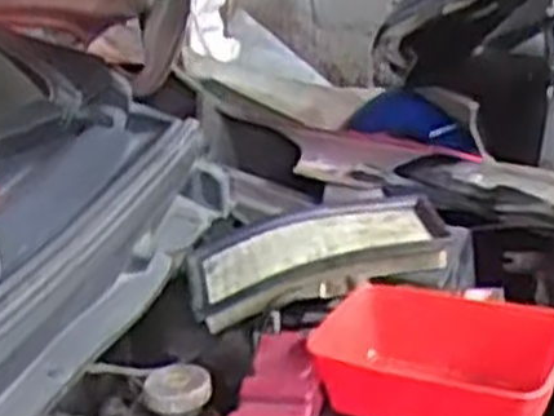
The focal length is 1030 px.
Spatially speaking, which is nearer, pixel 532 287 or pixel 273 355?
pixel 273 355

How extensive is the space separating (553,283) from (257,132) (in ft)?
1.275

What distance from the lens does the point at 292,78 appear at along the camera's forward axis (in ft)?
9.344

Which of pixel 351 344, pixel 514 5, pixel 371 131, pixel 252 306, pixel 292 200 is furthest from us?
pixel 371 131

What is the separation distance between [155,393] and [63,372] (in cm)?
12.6

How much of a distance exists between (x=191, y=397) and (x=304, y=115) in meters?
1.966

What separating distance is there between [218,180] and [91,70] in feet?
0.586

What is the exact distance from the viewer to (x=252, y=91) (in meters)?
2.676

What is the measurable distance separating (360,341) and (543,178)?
14.92 inches

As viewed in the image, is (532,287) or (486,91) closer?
(532,287)

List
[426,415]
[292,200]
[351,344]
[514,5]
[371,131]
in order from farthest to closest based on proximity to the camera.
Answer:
[371,131] → [514,5] → [292,200] → [351,344] → [426,415]

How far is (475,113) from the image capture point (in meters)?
2.256

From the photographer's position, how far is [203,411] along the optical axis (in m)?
0.855

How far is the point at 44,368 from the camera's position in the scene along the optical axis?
2.341 feet

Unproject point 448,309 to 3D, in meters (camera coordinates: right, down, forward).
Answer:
(0.127, 0.075, 0.750)

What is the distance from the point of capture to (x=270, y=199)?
3.748ft

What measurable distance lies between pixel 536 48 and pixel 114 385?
1.541 meters

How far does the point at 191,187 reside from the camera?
3.634 ft

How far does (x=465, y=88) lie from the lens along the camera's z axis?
7.197 feet

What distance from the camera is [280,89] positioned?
108.94 inches

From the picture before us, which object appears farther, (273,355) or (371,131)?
(371,131)

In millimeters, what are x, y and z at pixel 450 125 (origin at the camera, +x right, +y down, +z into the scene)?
(392, -185, 2324)

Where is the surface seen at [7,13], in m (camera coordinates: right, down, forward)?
(-0.235, -0.169, 0.912)
